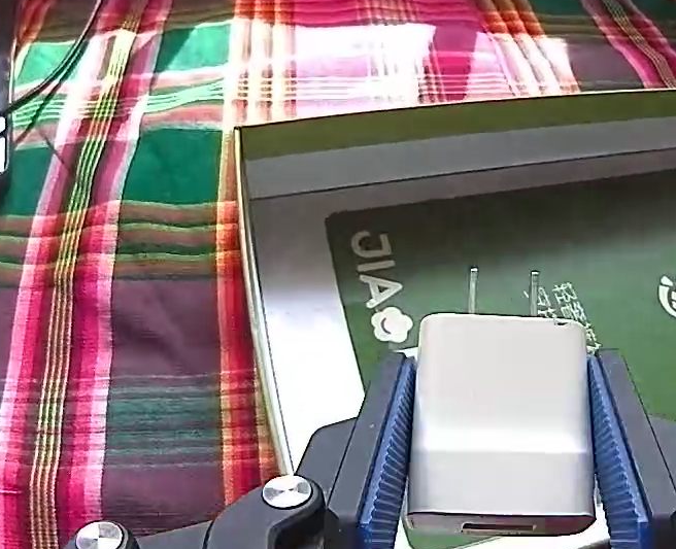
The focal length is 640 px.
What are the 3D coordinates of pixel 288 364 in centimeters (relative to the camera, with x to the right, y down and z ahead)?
(-1.6, 2.7, 19.2)

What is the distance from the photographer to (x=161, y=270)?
8.33 inches

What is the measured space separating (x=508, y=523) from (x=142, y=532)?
11.0cm

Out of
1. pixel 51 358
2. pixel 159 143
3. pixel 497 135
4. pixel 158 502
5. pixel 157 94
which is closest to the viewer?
pixel 158 502

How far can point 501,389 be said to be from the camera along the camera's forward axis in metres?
0.11

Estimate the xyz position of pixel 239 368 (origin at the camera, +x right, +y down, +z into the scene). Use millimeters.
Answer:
(-31, 29, 193)

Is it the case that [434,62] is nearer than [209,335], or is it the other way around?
[209,335]

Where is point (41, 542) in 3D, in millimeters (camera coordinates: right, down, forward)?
(-91, 78, 161)

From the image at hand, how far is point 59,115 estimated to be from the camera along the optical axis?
0.26 metres

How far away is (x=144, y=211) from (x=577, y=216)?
0.527 ft

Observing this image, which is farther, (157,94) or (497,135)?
(157,94)

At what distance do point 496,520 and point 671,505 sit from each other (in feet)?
0.12

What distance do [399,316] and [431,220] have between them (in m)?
0.04

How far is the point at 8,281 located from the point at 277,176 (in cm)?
10.8

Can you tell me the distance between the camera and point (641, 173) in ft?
0.78

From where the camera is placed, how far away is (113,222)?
22.1 cm

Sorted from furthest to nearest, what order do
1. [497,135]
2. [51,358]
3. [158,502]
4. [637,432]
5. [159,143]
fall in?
[159,143] > [497,135] > [51,358] > [158,502] > [637,432]

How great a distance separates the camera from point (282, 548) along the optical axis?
0.253 feet

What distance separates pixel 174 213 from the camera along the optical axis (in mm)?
226

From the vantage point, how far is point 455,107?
210mm

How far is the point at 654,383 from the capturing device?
0.18m

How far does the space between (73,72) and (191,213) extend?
0.381ft

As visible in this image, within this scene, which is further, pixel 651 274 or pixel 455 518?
pixel 651 274
